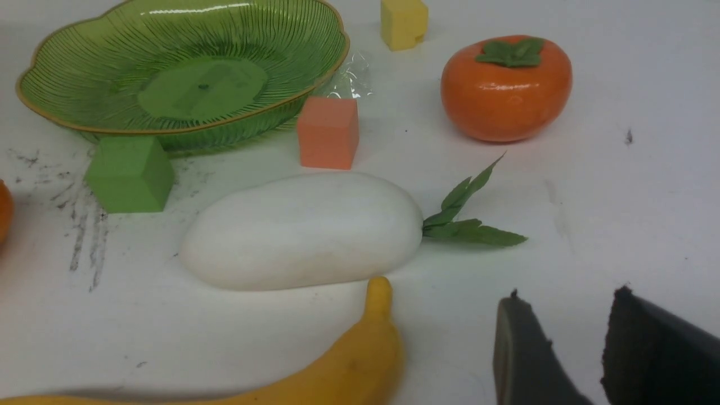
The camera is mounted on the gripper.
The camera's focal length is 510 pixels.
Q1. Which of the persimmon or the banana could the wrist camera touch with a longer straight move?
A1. The persimmon

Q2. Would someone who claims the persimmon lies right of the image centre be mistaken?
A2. No

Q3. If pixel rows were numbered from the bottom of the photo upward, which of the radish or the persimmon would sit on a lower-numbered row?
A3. The radish

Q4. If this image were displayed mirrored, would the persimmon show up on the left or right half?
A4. Left

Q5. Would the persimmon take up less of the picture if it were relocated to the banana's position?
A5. No

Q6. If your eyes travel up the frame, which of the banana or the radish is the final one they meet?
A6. The radish

